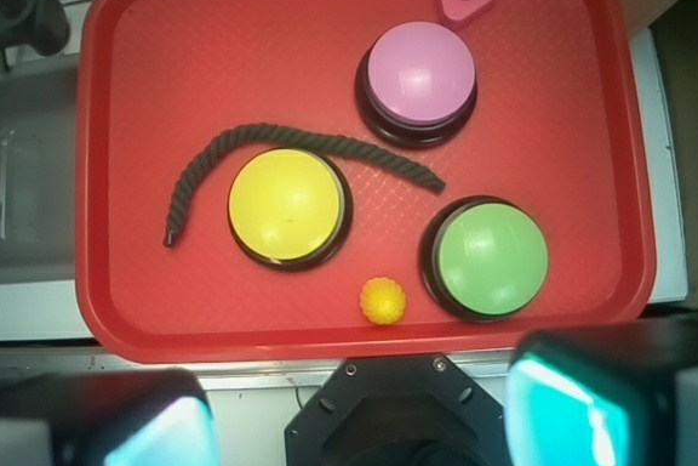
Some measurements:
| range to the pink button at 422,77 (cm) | 26.2 |
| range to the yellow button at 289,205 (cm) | 25.1 |
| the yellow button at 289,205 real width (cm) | 7.2 |
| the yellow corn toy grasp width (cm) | 3.0 |
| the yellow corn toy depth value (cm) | 26.0 |
